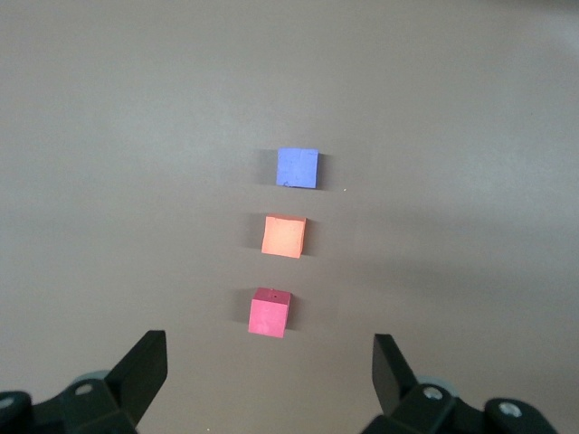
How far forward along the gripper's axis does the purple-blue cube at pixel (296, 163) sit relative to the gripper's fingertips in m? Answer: About 0.39 m
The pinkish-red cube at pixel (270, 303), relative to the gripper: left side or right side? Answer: Left
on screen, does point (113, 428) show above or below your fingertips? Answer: Below
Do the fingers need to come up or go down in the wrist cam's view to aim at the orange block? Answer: Up
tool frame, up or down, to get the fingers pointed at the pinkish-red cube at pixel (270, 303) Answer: Down
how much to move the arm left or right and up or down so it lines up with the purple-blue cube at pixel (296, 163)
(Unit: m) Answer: Right 0.02 m, then up 0.12 m
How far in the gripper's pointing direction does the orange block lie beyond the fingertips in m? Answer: About 0.40 m
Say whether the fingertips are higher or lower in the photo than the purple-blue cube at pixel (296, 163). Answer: Lower
